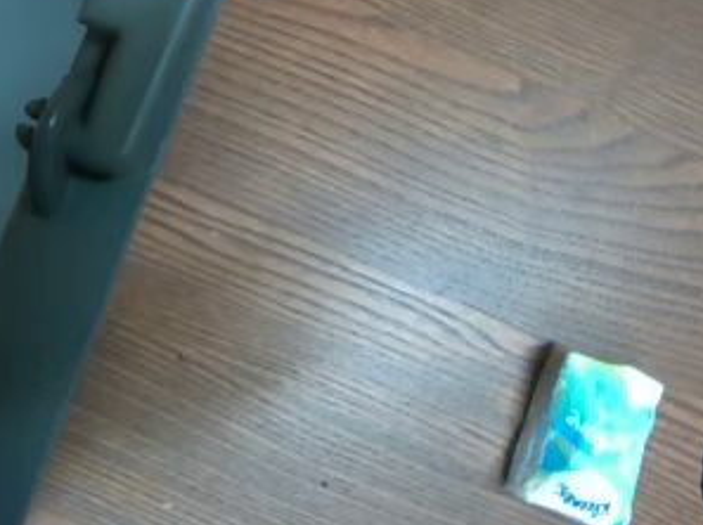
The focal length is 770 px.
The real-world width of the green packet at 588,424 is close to 5 cm.
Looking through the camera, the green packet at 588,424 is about 35 cm away.
